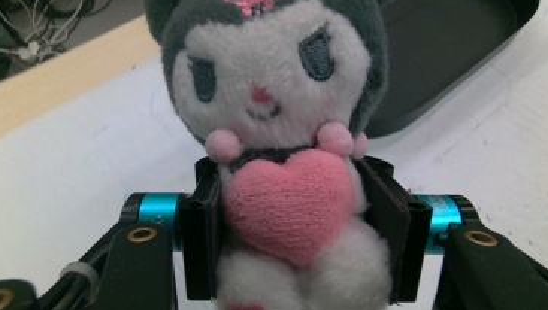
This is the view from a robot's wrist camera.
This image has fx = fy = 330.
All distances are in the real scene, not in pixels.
Straight-line distance, point (353, 45) to point (57, 45): 1451 mm.
Straight-line distance, point (88, 210) to the pink heart near (290, 204): 227 mm.
The distance from point (475, 194) to point (511, 276) is 229 mm.
Of the pink heart near (290, 204) and point (96, 24), the shallower in depth is the pink heart near (290, 204).
